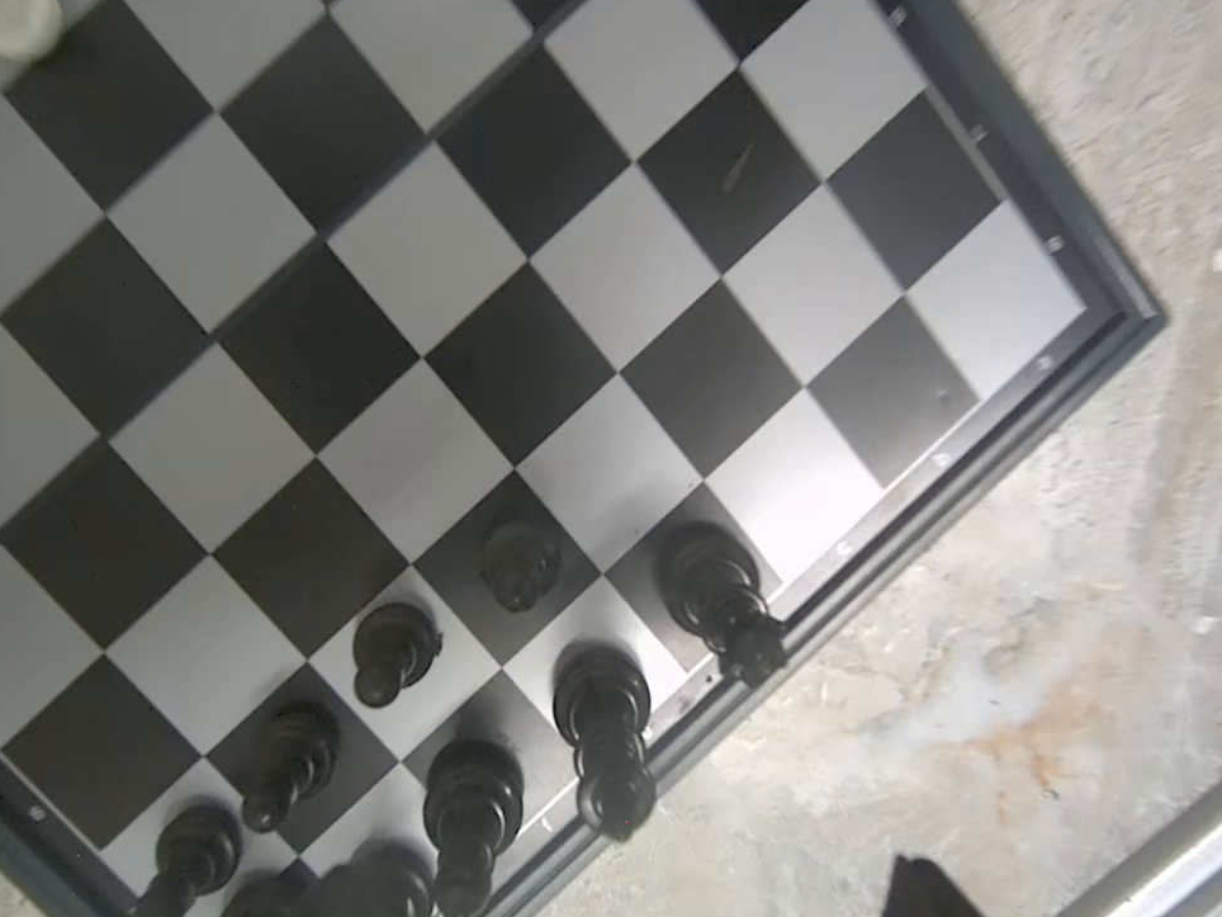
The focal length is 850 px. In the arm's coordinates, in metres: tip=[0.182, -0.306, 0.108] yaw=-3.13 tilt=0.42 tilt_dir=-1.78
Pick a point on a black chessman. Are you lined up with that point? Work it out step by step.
Black chessman: pixel (604, 693)
Where the gripper would land: (588, 660)
Error right in the image ≈ 0.003 m
Error up in the image ≈ -0.004 m
Image right, in the arm's axes = (cos(yaw), sin(yaw)) = (cos(-3.13), sin(-3.13)) = (-1.000, -0.012)
Image up, in the arm's axes = (-sin(yaw), cos(yaw)) = (0.012, -1.000)
Move = error right * image right + error up * image up = 0.003 * (-1.000, -0.012) + (-0.004) * (0.012, -1.000) = (-0.003, 0.004) m
New position = tip + move = (0.182, -0.306) + (-0.003, 0.004) = (0.179, -0.302) m
Length of the move = sqrt((-0.003)^2 + 0.004^2) = 0.005 m
Lined up (within 0.02 m)? 0.005 < 0.02, so yes
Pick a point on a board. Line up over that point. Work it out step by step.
Board: pixel (527, 180)
Where the gripper would land: (588, 660)
Error right in the image ≈ -0.011 m
Error up in the image ≈ 0.090 m
Image right, in the arm's axes = (cos(yaw), sin(yaw)) = (cos(-3.13), sin(-3.13)) = (-1.000, -0.012)
Image up, in the arm's axes = (-sin(yaw), cos(yaw)) = (0.012, -1.000)
Move = error right * image right + error up * image up = -0.011 * (-1.000, -0.012) + 0.090 * (0.012, -1.000) = (0.012, -0.090) m
New position = tip + move = (0.182, -0.306) + (0.012, -0.090) = (0.194, -0.396) m
Length of the move = sqrt(0.012^2 + (-0.090)^2) = 0.091 m
Already lined up (within 0.02 m)? 0.091 >= 0.02, so no
